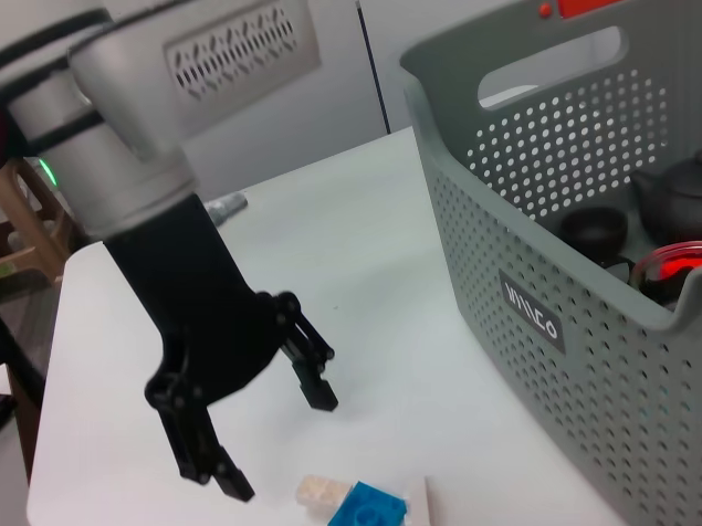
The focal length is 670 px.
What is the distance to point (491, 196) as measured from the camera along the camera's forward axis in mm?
311

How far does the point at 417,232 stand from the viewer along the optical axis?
597 mm

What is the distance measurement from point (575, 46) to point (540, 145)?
46.1cm

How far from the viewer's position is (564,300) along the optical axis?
0.922 ft

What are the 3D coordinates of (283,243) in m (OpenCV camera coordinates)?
(-0.065, -0.019, 0.645)

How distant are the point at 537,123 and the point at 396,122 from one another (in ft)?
1.703

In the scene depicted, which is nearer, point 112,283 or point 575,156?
point 575,156

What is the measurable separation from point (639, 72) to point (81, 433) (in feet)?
1.563

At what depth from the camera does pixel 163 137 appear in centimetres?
26.4

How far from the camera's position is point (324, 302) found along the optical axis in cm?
54.7

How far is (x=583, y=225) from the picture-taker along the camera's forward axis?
50.2 centimetres

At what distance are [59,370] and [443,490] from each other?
14.12 inches

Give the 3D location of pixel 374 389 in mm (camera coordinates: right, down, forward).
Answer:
(16, 85, 450)

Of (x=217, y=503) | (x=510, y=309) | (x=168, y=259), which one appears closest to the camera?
(x=168, y=259)

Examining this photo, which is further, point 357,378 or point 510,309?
point 357,378

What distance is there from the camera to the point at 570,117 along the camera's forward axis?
479mm

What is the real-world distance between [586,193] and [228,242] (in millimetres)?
347

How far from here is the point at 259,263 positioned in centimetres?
62.8

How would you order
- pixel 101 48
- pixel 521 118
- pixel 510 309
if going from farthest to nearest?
pixel 521 118, pixel 510 309, pixel 101 48

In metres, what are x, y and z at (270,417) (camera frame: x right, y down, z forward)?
(-0.055, 0.105, 0.455)

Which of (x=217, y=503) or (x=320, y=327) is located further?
(x=320, y=327)

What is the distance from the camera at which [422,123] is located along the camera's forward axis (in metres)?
0.362

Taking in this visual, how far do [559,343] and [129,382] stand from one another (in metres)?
0.356
